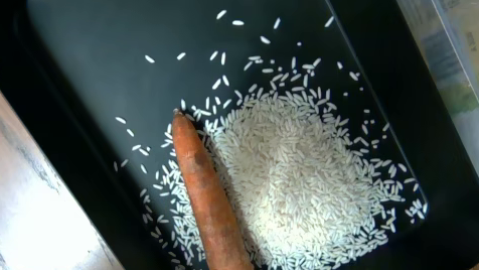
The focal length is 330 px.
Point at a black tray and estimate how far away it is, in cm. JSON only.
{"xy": [70, 84], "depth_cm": 20.5}
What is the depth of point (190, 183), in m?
0.20
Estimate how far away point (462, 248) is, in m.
0.18
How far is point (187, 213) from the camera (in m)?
0.22
